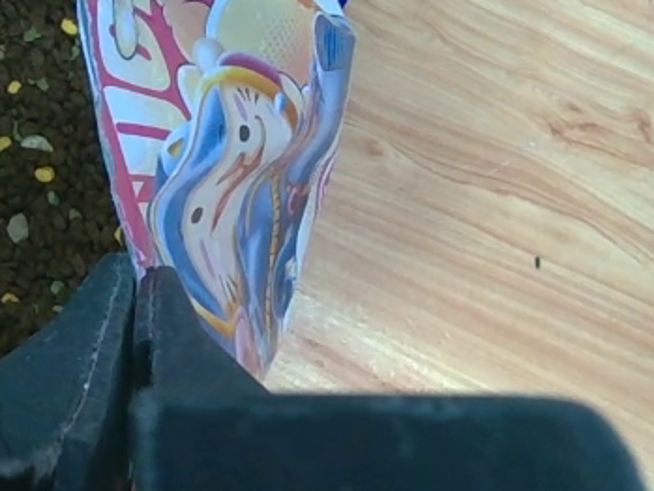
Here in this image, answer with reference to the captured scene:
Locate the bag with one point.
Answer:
[208,72]

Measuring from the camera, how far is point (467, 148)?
17.77 inches

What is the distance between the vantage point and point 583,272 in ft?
1.522

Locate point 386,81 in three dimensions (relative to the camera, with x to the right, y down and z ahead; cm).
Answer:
(3.1, -8.9, 44.4)

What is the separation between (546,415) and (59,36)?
1.069ft

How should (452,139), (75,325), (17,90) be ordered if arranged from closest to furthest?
(75,325) → (17,90) → (452,139)

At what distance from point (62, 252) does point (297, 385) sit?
0.174m

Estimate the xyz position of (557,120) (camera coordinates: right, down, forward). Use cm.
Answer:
(11.9, -6.7, 45.5)

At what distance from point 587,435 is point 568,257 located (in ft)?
1.445

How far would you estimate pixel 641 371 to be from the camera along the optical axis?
0.472 meters

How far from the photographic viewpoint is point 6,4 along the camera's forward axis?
313 mm

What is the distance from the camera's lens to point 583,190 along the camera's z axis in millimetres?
460

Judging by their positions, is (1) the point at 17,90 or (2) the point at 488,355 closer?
(1) the point at 17,90

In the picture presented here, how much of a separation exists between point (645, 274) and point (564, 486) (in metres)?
0.459

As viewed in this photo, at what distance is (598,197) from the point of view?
0.461m

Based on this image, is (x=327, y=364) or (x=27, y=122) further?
(x=327, y=364)

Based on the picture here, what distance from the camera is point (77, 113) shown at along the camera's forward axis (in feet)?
1.108

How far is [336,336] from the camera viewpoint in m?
0.455
